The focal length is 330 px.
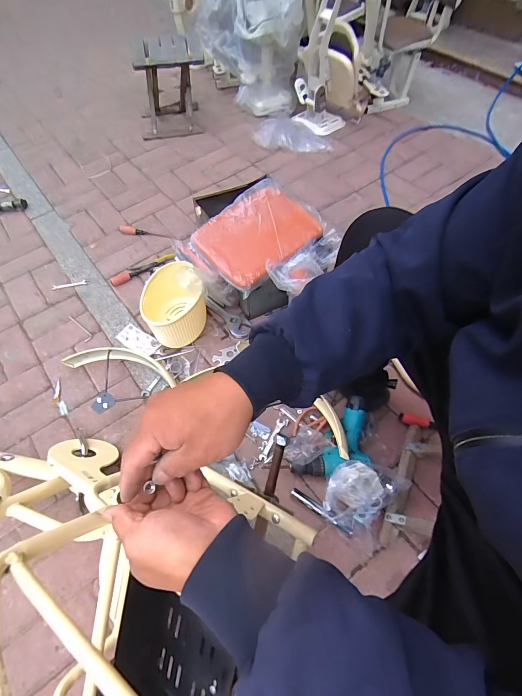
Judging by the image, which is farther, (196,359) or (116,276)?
(116,276)

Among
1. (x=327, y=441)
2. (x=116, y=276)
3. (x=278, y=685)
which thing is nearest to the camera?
(x=278, y=685)

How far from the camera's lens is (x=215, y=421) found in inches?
10.62

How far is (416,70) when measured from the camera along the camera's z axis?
1564mm

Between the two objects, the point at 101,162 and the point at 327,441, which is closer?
the point at 327,441

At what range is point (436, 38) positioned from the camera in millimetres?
1572

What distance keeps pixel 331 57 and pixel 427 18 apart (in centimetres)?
44.3

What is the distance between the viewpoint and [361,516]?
723 mm

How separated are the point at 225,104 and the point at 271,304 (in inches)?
48.10

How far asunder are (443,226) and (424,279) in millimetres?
49

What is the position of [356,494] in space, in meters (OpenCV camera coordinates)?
(0.186, 0.299, 0.669)

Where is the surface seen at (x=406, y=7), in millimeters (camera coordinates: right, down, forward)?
(542, -1297, 1421)

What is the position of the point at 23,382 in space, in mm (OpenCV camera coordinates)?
(-670, 101, 872)

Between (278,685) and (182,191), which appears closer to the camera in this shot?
(278,685)

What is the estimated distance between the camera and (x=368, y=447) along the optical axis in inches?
32.90

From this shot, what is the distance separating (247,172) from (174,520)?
1.443m

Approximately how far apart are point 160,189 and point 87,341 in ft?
2.371

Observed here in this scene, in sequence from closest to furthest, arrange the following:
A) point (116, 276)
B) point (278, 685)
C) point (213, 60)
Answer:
point (278, 685) < point (116, 276) < point (213, 60)

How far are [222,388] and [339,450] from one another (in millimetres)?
542

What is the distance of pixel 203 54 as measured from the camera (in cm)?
146.5

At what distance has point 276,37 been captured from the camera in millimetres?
1378

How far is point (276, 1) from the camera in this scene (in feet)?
4.112

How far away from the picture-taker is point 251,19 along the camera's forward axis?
1.334 meters
